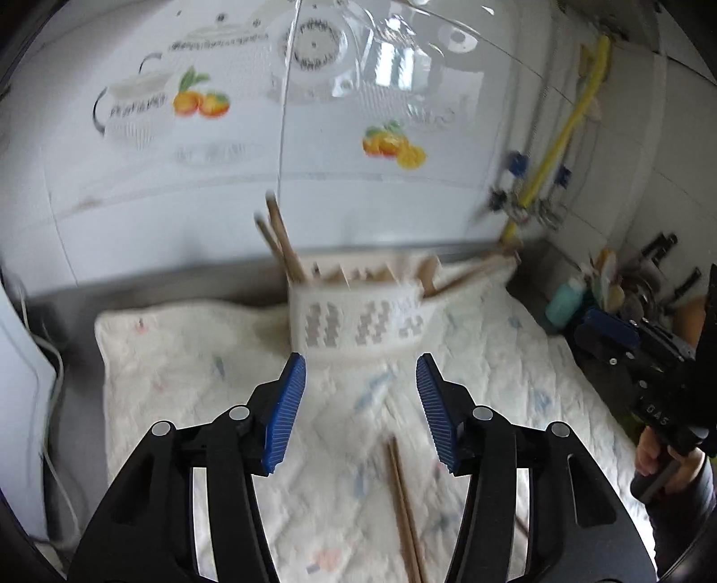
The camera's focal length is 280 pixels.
### Identify whichever of the quilted mat seen at (188, 359) and the tiled wall seen at (135, 189) lies farther from the camera.
The quilted mat sits farther back.

### So how far away from us is pixel (447, 141) in this picture? Measure in cm. Round it.
Its depth is about 34 cm.

### Pixel (345, 213) closer than pixel (345, 295)? Reply YES or NO.
NO

### Estimate how far from the lens pixel (402, 280) is. Measure in cm. Round it.
Somewhere near 38 cm.

### I'd like the distance from the camera to pixel (427, 298). Measure in cm. Round it.
About 35 cm.

### Tell me how far into the scene pixel (399, 273) sits, measured from the camera. Measure in cm. Round it.
Approximately 37 cm.

